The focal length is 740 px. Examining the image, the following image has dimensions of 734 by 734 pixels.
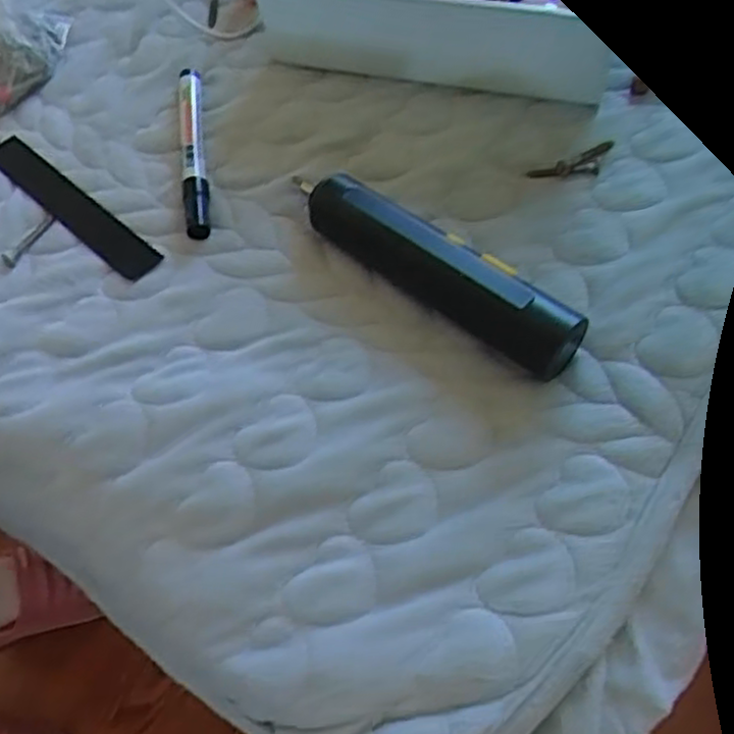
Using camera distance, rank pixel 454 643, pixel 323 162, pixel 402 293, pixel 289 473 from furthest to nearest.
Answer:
1. pixel 323 162
2. pixel 402 293
3. pixel 289 473
4. pixel 454 643

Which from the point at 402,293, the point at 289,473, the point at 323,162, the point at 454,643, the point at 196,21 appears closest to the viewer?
the point at 454,643

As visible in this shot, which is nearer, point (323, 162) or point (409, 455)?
point (409, 455)

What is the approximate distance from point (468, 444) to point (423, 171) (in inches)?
7.01

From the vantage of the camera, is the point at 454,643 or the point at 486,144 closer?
the point at 454,643

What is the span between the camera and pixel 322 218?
41.1 centimetres

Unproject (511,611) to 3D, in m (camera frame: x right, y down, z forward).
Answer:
(0.060, 0.101, 0.309)

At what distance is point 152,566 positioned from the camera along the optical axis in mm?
332

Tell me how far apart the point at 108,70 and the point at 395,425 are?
1.081 ft

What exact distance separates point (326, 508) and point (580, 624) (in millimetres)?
118

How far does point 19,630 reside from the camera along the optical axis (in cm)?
73.8

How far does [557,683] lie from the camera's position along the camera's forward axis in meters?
0.296

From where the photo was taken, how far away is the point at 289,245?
0.420 m

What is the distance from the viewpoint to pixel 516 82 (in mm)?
462

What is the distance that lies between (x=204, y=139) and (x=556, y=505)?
12.01 inches

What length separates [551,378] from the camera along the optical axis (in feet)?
1.188

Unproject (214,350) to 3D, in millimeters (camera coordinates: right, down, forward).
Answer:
(-79, -9, 385)

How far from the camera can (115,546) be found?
0.340 meters

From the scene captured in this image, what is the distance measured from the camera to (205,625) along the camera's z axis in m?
0.321

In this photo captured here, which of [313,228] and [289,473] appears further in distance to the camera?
[313,228]

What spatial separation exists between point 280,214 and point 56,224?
132mm

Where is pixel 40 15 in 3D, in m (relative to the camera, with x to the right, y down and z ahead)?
(-0.227, -0.244, 0.516)

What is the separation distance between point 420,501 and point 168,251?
0.204 meters
